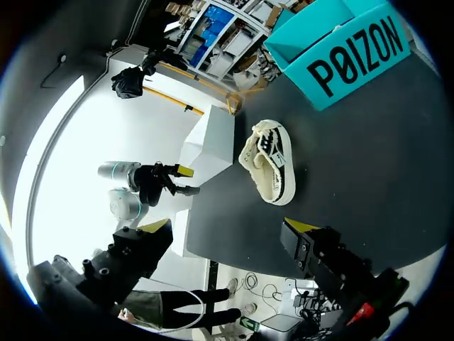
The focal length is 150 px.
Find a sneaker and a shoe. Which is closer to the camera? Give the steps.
Sneaker: pixel (265, 156), depth: about 32.5 cm
Shoe: pixel (232, 285), depth: about 128.0 cm
Depths: 32.5 < 128.0
Closer: sneaker
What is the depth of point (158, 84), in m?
1.81
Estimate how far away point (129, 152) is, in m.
1.46
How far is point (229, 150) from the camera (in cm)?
62.8
